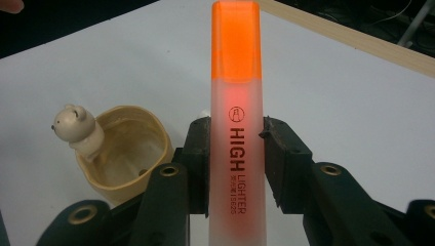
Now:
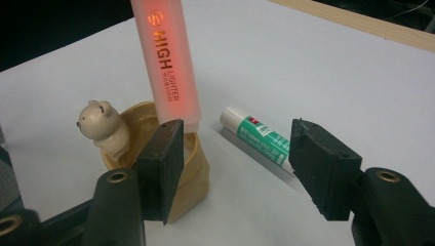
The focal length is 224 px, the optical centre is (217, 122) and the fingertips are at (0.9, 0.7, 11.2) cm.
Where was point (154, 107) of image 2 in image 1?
[130, 110]
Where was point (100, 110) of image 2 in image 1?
[74, 114]
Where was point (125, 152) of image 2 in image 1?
[99, 153]
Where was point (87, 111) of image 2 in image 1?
[62, 115]
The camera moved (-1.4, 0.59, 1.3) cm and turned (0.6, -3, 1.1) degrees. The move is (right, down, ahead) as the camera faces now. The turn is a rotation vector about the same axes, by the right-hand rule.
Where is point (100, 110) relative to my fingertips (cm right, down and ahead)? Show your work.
In image 1: (74, 114)
Lens distortion: small
With the camera's turn undone = (74, 114) rotated by (-0.6, 3, -1.1) degrees = (90, 119)
Parallax in x = 90 - 100 = -10 px
Pixels from centre = 90 - 217 = -127 px
Depth = (focal length · move right - pixels from centre · move ahead) / parallax = (224 · (-1.4) - (-127) · 1.3) / (-10) = (-313.6 - (-165.1)) / (-10) = -148.5 / (-10) = 14.8 cm
Right of the camera = (x - centre x) · depth / focal length = (100 - 217) · 14.8 / 224 = -7.7 cm
Down from the camera = (y - centre y) · depth / focal length = (110 - 122) · 14.8 / 224 = -0.8 cm
Offset = (right, down, depth) - fingertips = (-7.7, -0.8, 14.8) - (0.9, 0.7, 11.2) = (-8.6, -1.5, 3.6) cm
Would closing now pinch that exact spot? no
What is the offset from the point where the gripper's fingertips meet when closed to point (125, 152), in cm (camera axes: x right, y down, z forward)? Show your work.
In image 1: (99, 153)
Lens distortion: small, but the parallax is too slight for a reliable depth
Depth ≈ 16.3 cm
Right of the camera = (x - centre x) · depth / focal length = (125 - 217) · 16.3 / 224 = -6.7 cm
Down from the camera = (y - centre y) · depth / focal length = (152 - 122) · 16.3 / 224 = 2.2 cm
Offset = (right, down, depth) - fingertips = (-6.7, 2.2, 16.3) - (0.9, 0.7, 11.2) = (-7.6, 1.5, 5.1) cm
Would closing now pinch that exact spot? no
